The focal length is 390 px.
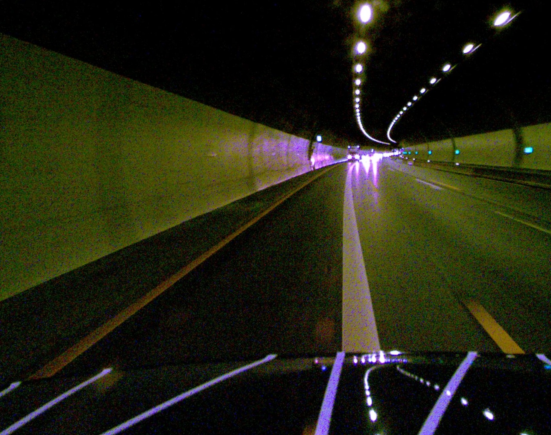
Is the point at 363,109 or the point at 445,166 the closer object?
the point at 445,166

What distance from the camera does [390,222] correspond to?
349 inches

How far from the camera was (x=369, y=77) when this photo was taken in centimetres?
2971

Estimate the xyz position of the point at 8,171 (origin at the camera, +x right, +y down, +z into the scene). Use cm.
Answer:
(-314, -61, 531)

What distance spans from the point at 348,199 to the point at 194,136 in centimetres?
585

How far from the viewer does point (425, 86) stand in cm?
3365

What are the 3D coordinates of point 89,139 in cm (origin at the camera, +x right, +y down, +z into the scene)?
(-287, -127, 666)

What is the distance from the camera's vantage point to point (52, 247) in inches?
235

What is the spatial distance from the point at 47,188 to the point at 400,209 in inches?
323

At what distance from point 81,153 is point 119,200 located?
126cm

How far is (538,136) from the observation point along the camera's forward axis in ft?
75.4

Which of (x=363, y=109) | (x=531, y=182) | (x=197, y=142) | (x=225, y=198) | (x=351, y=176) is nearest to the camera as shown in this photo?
(x=197, y=142)

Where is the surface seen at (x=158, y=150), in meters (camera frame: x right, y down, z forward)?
(-2.42, -1.48, 8.80)

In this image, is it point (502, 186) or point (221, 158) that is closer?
point (221, 158)

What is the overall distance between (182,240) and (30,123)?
11.5ft

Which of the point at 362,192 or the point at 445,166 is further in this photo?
the point at 445,166

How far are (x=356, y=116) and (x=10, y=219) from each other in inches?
2220

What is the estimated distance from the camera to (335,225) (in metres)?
9.09

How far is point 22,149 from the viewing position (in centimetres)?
545

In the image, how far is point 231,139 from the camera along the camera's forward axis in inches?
545

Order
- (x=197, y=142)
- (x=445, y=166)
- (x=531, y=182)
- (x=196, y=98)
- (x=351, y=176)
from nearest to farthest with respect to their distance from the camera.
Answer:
1. (x=196, y=98)
2. (x=197, y=142)
3. (x=531, y=182)
4. (x=351, y=176)
5. (x=445, y=166)

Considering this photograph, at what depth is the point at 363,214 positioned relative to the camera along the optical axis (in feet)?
33.7

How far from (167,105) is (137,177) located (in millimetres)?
1718
